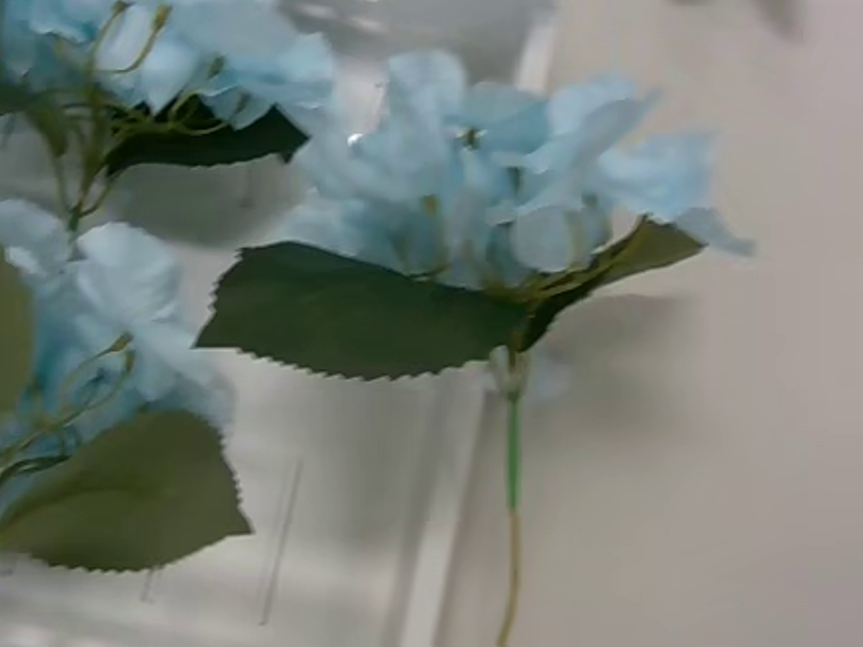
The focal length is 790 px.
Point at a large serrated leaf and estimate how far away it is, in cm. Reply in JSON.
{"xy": [150, 490], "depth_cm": 31.6}
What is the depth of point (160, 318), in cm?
30.1
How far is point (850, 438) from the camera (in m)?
0.385
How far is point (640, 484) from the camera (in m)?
0.371
